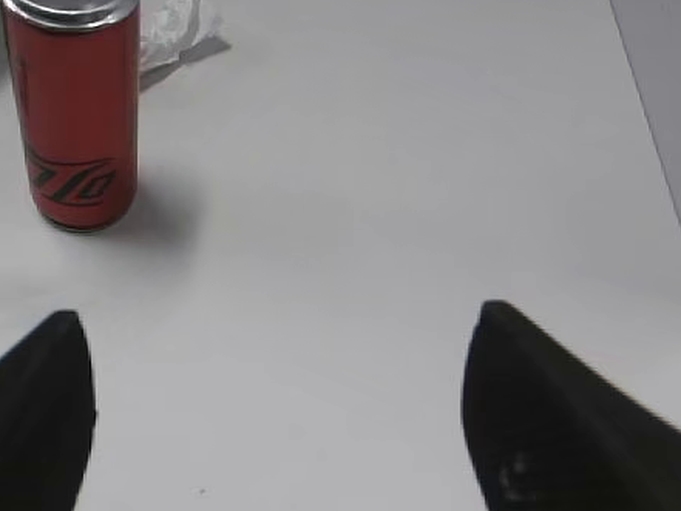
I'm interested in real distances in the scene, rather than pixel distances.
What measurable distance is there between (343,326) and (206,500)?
0.363 ft

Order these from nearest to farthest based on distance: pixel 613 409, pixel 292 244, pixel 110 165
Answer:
pixel 613 409
pixel 110 165
pixel 292 244

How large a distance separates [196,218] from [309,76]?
0.143 metres

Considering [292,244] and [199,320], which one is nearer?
[199,320]

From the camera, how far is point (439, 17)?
561 millimetres

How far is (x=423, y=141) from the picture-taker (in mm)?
482

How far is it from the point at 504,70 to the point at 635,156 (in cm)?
10.6

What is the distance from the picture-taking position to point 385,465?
35.4 cm

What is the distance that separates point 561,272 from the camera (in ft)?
1.456

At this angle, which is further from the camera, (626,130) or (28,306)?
(626,130)

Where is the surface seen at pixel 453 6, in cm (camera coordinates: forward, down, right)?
(57.2, -18.9, 8.5)

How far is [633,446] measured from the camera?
8.2 cm

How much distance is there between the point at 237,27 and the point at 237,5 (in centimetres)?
2.3

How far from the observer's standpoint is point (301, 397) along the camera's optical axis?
36.4 centimetres

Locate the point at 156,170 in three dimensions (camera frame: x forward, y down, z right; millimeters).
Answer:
(423, -48, -104)

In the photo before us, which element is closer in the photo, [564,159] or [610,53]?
[564,159]

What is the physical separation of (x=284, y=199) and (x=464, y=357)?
13.1cm

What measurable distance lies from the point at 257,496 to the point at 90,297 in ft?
0.412

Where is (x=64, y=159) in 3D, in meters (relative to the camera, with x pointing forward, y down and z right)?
(0.340, -0.044, -0.127)

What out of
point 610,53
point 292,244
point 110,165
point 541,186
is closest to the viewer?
point 110,165

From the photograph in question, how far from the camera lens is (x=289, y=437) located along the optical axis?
35.1 cm

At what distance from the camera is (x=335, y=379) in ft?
1.225

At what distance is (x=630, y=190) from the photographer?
49.5cm
